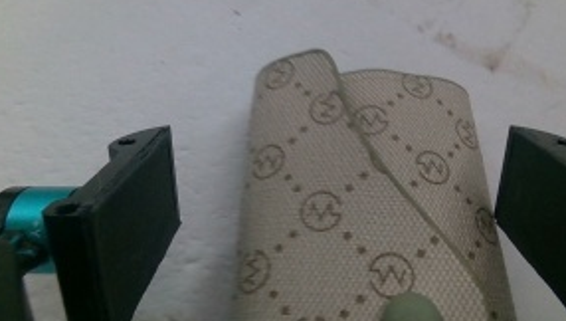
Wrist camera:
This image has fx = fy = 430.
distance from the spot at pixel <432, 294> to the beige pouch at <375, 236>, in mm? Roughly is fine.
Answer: 14 mm
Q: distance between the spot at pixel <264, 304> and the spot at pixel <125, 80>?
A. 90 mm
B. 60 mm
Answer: A
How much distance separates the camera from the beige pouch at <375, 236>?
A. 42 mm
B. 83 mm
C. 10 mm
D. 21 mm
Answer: B
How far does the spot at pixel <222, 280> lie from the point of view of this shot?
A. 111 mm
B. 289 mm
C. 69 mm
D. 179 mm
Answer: A
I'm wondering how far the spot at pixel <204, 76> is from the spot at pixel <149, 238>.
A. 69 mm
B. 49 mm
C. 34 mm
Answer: A
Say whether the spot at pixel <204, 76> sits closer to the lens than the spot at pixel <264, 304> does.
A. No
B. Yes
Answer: A
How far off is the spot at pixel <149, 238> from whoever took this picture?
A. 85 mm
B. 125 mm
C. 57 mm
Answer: A
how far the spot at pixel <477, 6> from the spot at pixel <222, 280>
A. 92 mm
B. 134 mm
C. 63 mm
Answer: B
